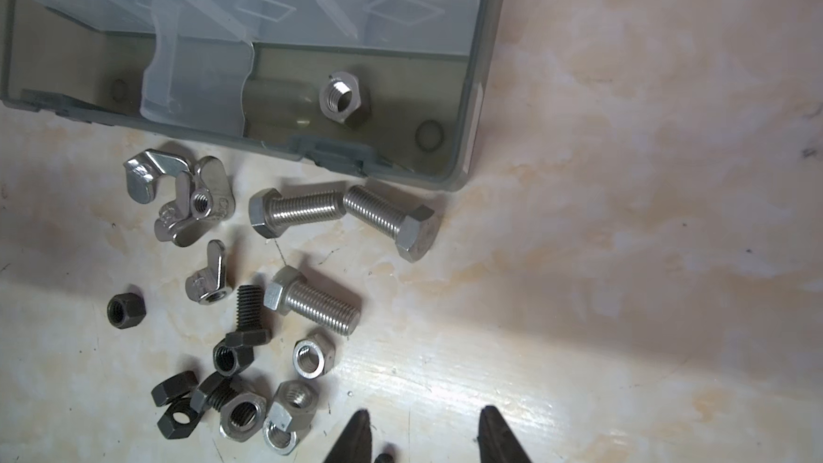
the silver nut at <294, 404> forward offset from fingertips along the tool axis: 7 cm
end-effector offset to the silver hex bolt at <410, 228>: Left by 1 cm, up by 3 cm and forward by 8 cm
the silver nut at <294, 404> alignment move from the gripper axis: Left by 8 cm and down by 7 cm
